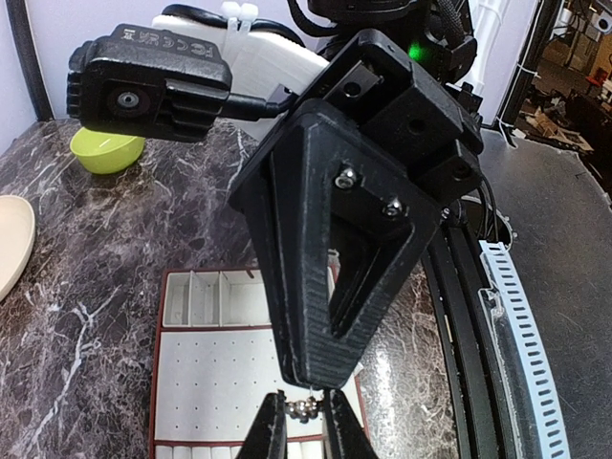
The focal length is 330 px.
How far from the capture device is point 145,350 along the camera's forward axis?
0.813 ft

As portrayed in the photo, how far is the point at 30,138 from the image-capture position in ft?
1.54

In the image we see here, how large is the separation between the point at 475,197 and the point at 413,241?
0.37 meters

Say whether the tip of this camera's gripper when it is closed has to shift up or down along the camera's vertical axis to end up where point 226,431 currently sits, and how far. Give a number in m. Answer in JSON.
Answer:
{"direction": "down", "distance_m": 0.083}

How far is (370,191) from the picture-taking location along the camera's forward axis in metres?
0.10

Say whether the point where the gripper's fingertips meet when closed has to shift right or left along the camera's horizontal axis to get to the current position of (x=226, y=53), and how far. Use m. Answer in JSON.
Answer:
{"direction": "left", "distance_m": 0.029}

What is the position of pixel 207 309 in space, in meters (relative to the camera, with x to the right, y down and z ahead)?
(-0.075, 0.064, 0.258)

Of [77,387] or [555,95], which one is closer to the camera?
[77,387]

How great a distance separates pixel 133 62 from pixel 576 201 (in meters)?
0.68

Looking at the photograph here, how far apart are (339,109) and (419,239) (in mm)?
54

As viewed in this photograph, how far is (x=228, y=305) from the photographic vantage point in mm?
262

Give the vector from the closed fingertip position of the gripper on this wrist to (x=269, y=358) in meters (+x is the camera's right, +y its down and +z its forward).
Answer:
(-0.024, 0.041, 0.141)

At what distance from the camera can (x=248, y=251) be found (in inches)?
13.02

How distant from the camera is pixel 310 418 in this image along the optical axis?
0.255 feet

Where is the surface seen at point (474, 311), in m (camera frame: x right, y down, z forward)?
(0.181, 0.083, 0.297)

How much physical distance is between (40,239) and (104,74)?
0.35 m

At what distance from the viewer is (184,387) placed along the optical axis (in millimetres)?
210

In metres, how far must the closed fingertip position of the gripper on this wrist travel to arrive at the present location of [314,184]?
0.07

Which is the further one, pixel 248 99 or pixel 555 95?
pixel 555 95

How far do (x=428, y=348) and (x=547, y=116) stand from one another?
3308 millimetres

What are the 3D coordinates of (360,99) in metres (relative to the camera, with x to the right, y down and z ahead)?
(0.021, -0.045, 0.106)

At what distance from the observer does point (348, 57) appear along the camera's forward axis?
9.9cm

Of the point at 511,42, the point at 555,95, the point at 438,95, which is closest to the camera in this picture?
the point at 438,95

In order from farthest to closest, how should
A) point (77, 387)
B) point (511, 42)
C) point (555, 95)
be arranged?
1. point (555, 95)
2. point (511, 42)
3. point (77, 387)

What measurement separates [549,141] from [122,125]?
86.4 centimetres

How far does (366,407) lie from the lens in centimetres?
23.1

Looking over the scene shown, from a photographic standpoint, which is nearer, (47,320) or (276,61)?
(276,61)
